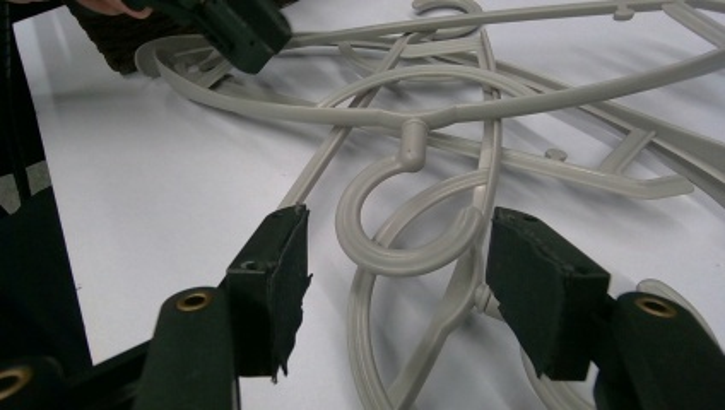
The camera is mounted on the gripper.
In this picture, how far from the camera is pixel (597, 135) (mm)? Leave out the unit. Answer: 219
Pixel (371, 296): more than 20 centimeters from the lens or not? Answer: no
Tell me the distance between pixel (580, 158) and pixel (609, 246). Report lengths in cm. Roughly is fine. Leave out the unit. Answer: 6
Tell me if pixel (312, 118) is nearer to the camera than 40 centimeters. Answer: yes
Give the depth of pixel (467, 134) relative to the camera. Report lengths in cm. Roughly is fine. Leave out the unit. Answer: 23
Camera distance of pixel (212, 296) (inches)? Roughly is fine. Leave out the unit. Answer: 3
